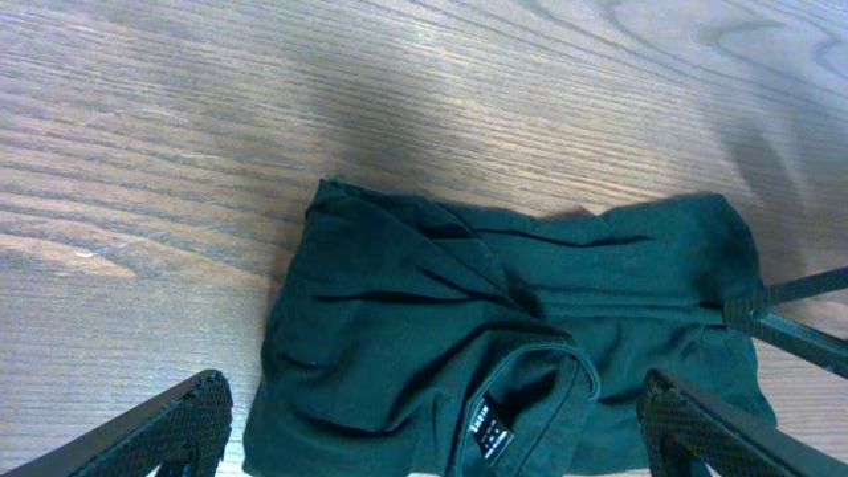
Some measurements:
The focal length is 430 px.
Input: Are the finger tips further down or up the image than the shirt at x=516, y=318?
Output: down
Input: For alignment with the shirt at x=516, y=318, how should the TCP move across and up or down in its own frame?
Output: right: 50 millimetres, down: 72 millimetres
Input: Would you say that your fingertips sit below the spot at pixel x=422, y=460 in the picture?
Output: no
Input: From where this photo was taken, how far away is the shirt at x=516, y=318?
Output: 239 millimetres
